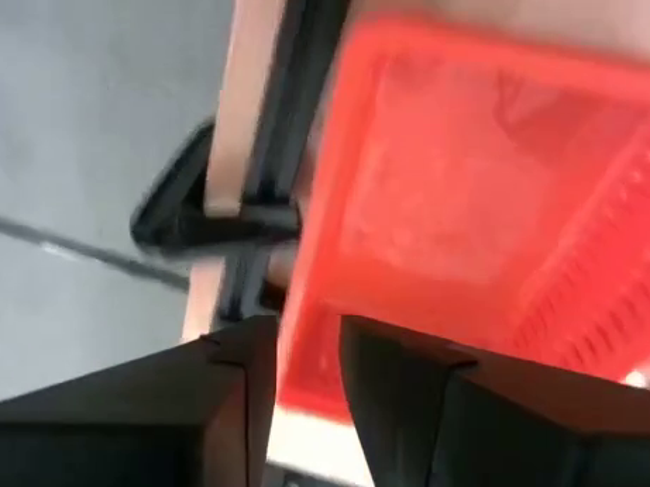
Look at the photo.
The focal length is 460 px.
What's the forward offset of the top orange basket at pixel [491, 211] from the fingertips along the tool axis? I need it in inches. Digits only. 3.3
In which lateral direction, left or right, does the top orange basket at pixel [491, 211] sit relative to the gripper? right
